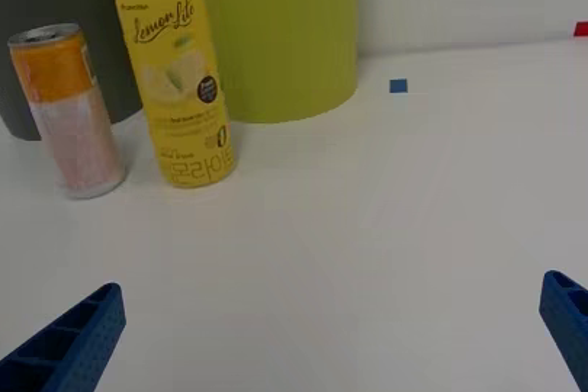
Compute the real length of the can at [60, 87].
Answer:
approximately 5.5 inches
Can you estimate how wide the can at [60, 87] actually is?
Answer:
approximately 2.0 inches
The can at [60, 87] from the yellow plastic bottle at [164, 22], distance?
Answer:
approximately 3.8 inches
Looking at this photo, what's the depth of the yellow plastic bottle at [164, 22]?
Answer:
approximately 15.8 inches
